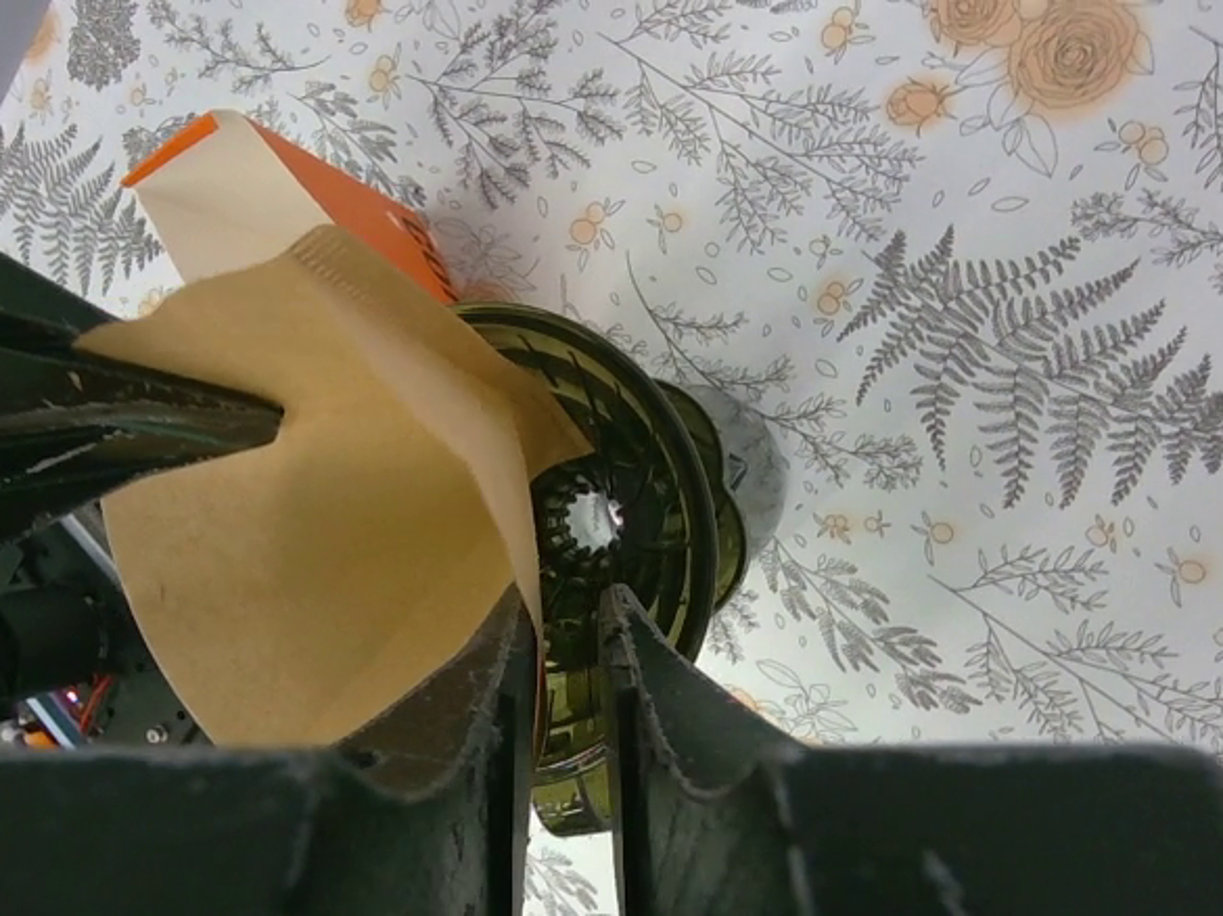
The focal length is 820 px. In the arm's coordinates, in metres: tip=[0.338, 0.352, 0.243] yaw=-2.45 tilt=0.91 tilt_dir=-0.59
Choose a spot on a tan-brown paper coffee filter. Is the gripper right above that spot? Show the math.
Tan-brown paper coffee filter: at (304, 574)
Going straight down, the gripper lands at: (748, 527)
Gap right in the image ≈ -0.070 m
Gap up in the image ≈ 0.001 m
Image right, in the arm's axes = (cos(yaw), sin(yaw)) = (cos(-2.45), sin(-2.45)) = (-0.770, -0.638)
Image up, in the arm's axes = (-sin(yaw), cos(yaw)) = (0.638, -0.770)
Move = gap right × image right + gap up × image up = -0.070 × (-0.770, -0.638) + 0.001 × (0.638, -0.770) = (0.055, 0.044) m
New position = tip + move = (0.338, 0.352) + (0.055, 0.044) = (0.393, 0.396) m
Length of the move = √(0.055² + 0.044²) = 0.070 m
Lined up (within 0.02 m)? 0.070 ≥ 0.02, so no
